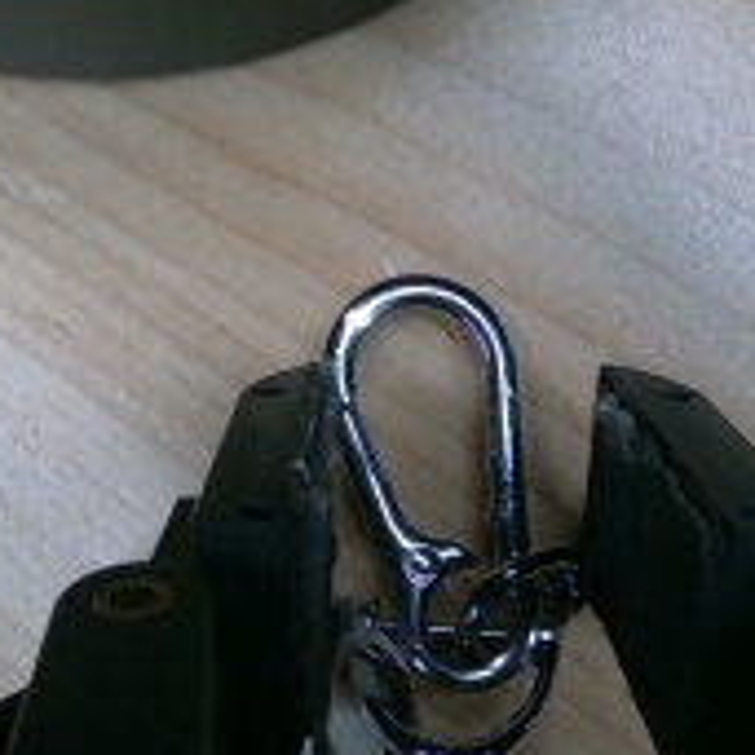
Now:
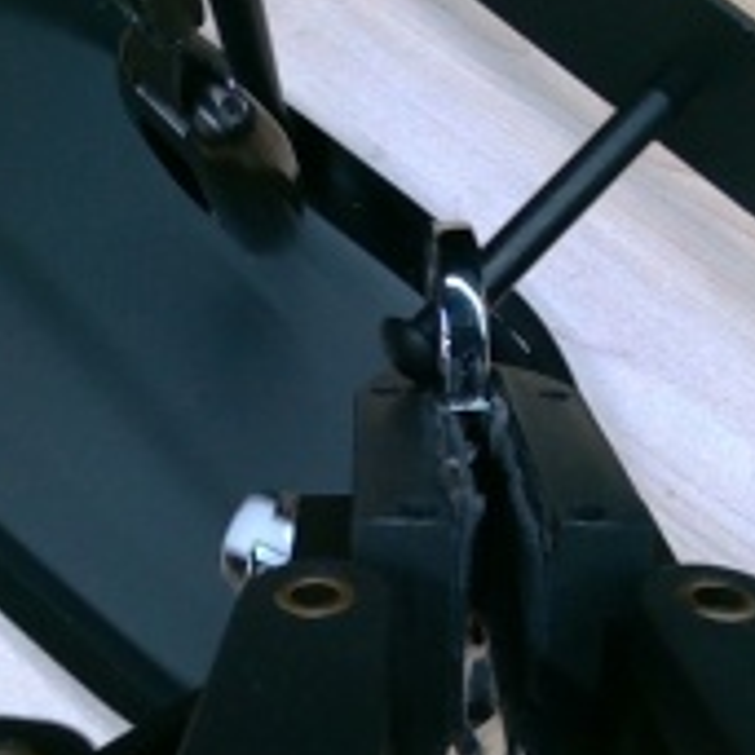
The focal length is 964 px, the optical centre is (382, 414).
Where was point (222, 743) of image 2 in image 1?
on the gripper
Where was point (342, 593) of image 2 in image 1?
on the gripper
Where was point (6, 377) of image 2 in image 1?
out of view
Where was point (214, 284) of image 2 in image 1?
out of view
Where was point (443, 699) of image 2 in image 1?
on the gripper
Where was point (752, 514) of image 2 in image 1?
out of view
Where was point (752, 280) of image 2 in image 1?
out of view
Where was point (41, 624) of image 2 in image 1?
out of view
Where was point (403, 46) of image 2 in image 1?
out of view
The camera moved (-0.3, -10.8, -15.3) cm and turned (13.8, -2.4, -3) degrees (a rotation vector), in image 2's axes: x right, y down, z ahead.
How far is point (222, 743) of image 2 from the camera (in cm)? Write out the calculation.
In image 1: it moves with the camera, so can't triangulate
Depth by eye ≈ 5.8 cm
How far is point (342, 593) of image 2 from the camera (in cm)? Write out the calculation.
In image 1: it moves with the camera, so can't triangulate
Depth by eye ≈ 7.4 cm
